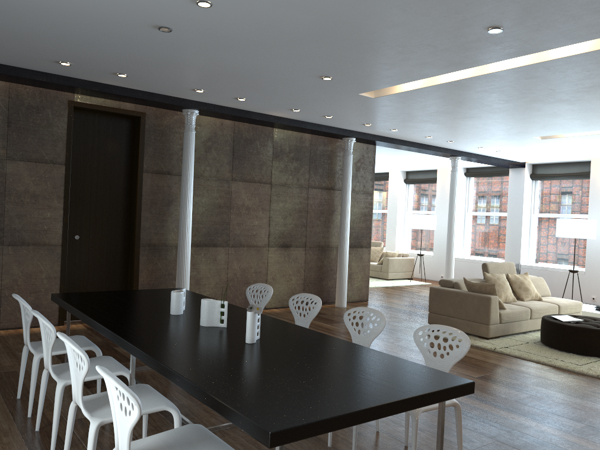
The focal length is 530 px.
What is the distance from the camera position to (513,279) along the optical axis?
26.8 ft

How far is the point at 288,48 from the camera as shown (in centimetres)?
472

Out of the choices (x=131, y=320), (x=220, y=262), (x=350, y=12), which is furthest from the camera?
(x=220, y=262)

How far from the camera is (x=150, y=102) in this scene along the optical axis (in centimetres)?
681

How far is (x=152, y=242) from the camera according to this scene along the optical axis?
23.7ft

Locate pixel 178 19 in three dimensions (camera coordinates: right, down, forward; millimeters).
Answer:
(-951, -1613, 4122)

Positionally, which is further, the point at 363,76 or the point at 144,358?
the point at 363,76

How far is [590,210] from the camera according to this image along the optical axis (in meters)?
10.9

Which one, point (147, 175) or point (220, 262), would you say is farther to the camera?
point (220, 262)

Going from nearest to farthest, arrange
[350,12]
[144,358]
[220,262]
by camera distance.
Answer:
1. [144,358]
2. [350,12]
3. [220,262]

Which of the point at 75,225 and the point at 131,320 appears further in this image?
the point at 75,225

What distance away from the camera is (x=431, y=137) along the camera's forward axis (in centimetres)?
911

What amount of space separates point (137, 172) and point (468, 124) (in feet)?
15.8

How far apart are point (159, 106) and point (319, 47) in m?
3.18

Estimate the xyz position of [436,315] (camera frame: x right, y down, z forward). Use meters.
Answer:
(1.94, 1.29, 7.51)

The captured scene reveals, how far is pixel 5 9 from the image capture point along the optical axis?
13.4 ft

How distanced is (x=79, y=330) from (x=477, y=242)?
10069 millimetres

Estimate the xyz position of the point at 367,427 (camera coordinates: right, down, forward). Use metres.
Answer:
(0.49, 1.46, 3.79)

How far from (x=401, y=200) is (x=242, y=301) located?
824cm

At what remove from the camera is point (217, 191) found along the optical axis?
7.80 m

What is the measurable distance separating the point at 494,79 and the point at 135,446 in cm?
476

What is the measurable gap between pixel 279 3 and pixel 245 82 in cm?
229

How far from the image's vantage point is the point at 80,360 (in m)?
2.70
